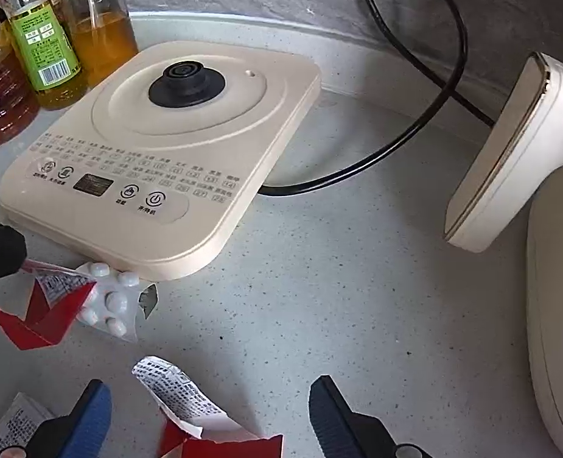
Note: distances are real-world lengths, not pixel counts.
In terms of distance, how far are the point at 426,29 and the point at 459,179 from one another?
118 mm

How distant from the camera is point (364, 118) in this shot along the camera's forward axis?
287 millimetres

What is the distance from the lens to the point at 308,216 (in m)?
0.223

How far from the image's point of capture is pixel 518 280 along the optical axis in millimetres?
202

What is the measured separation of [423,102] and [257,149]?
0.157m

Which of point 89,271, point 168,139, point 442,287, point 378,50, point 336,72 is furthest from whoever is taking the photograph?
point 336,72

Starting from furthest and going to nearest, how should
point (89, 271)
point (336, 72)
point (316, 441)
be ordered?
1. point (336, 72)
2. point (89, 271)
3. point (316, 441)

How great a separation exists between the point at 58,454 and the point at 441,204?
24.4 centimetres

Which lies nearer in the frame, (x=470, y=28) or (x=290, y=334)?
(x=290, y=334)

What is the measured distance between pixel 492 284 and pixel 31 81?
1.312ft

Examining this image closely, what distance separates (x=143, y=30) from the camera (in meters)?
0.327

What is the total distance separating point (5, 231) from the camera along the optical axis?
0.363ft

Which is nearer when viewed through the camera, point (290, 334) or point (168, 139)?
point (290, 334)

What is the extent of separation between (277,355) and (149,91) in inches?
8.37

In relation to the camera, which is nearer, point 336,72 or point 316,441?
point 316,441

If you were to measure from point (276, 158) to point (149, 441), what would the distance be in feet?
0.558

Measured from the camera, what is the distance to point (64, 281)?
0.133m

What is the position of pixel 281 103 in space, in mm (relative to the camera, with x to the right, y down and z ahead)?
(3, -85, 247)

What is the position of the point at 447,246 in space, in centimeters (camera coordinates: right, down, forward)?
(10.2, 0.7, 21.4)

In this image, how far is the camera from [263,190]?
0.729 ft

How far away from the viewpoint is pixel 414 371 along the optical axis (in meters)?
0.167

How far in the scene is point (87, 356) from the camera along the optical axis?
162 millimetres

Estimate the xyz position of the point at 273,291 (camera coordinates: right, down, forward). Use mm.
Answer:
(-4, 32, 191)
